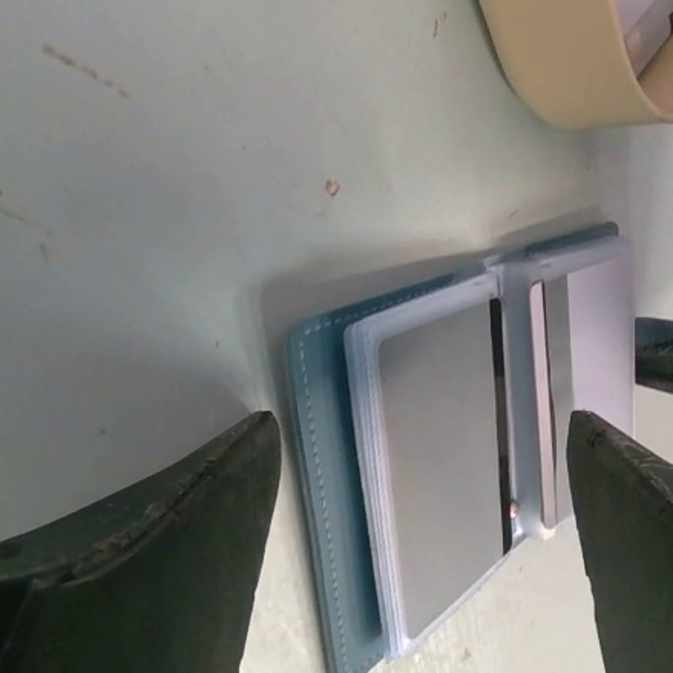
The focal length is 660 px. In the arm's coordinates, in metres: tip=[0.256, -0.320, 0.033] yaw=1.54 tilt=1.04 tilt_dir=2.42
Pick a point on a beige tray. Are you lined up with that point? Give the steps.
Beige tray: pixel (551, 14)
Spot straight below the gripper: (364, 411)
Offset right in the image ~ 0.047 m
Offset up in the image ~ 0.098 m
Image right, in the arm's axes = (cos(yaw), sin(yaw)) = (cos(1.54), sin(1.54)) = (0.031, 1.000)
Image up, in the arm's axes = (-sin(yaw), cos(yaw)) = (-1.000, 0.031)
Move = offset right * image right + offset up * image up = 0.047 * (0.031, 1.000) + 0.098 * (-1.000, 0.031) = (-0.097, 0.050) m
Goal = tip + move = (0.256, -0.320) + (-0.097, 0.050) = (0.159, -0.270) m
Length of the move = sqrt((-0.097)**2 + 0.050**2) = 0.109 m
Lined up (within 0.02 m)? 0.109 >= 0.02, so no
